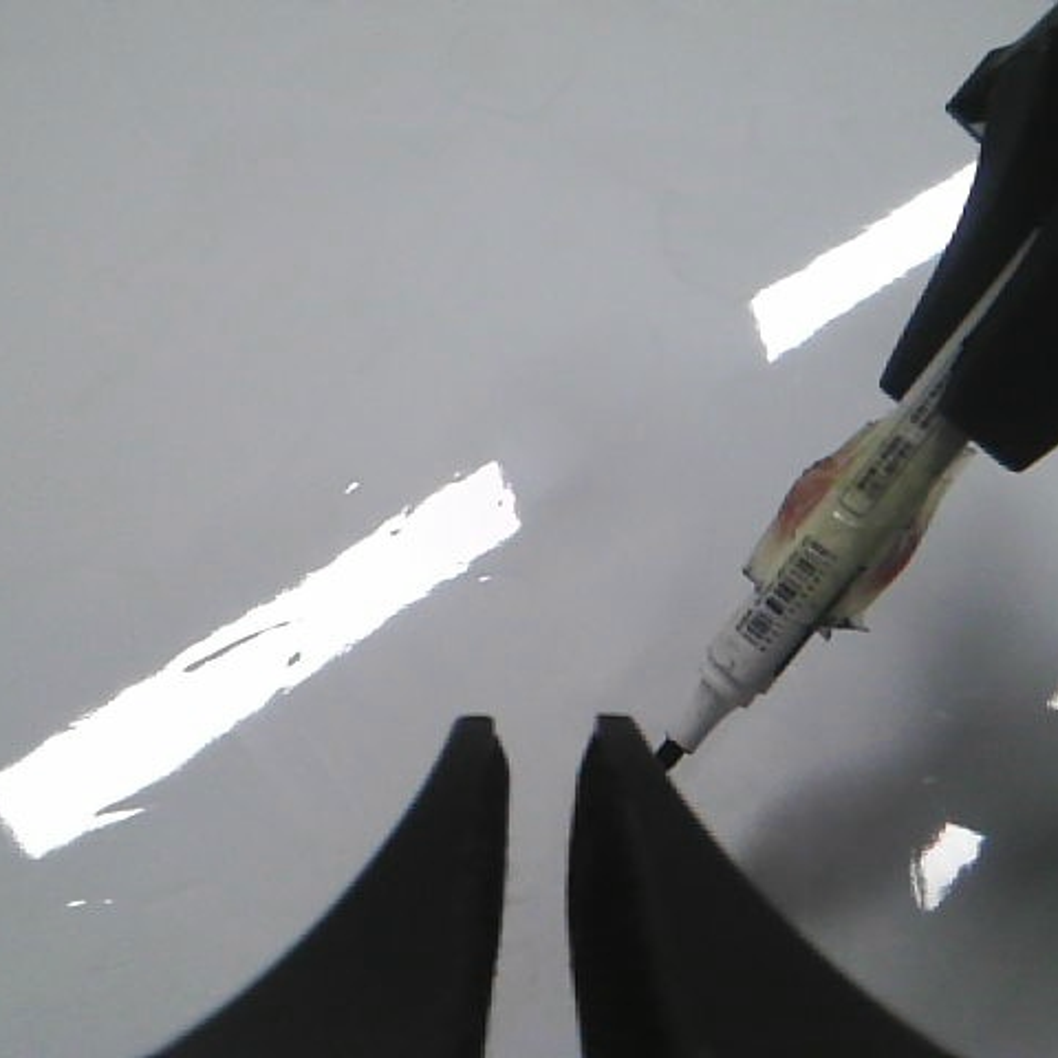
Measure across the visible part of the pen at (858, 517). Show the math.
Physical size ≈ 2.6 cm
Opposite edges: (800, 478), (912, 553)
Apparent size = √((912 − 800)² + (553 − 478)²) = 135 px
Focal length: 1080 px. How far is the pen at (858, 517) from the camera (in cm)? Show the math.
Depth = focal length × physical size / apparent size = 1080 × 2.6 / 135 = 20.8 cm
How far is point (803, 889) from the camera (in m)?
0.081
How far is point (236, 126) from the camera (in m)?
0.379
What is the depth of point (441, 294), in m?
0.352
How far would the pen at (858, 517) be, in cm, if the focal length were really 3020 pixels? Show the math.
Depth = focal length × physical size / apparent size = 3020 × 2.6 / 135 = 58.2 cm
